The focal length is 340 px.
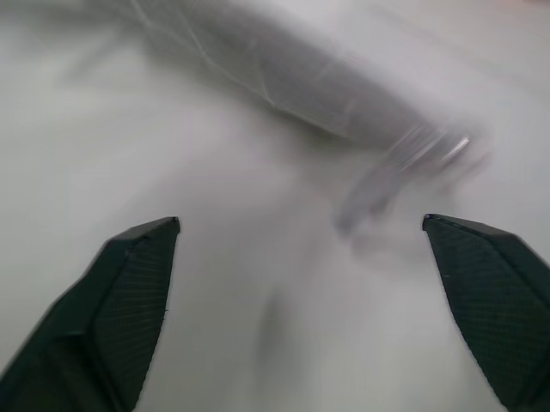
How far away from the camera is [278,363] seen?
0.129m

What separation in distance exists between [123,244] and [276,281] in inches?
3.49

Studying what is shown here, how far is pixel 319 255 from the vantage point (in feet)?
0.521

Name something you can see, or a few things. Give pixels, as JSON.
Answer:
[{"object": "blurred pouch", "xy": [284, 69]}]

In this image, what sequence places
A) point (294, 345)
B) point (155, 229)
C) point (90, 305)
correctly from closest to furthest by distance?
1. point (90, 305)
2. point (155, 229)
3. point (294, 345)

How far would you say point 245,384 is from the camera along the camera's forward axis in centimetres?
12.1

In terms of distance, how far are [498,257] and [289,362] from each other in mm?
88

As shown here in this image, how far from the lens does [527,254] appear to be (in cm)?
6.7

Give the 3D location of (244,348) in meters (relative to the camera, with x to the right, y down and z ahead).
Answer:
(-0.010, 0.055, 0.130)

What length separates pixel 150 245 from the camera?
0.079m

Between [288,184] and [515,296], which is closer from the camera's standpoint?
[515,296]

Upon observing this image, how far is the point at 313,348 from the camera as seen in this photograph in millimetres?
133

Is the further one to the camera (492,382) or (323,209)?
(323,209)

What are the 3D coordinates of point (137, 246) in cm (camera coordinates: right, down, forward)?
(-2.9, 0.9, 7.2)

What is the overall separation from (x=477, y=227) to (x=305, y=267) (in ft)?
0.275

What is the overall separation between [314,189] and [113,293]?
0.430 feet

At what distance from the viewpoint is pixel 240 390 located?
0.391ft

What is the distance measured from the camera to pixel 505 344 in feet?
0.219
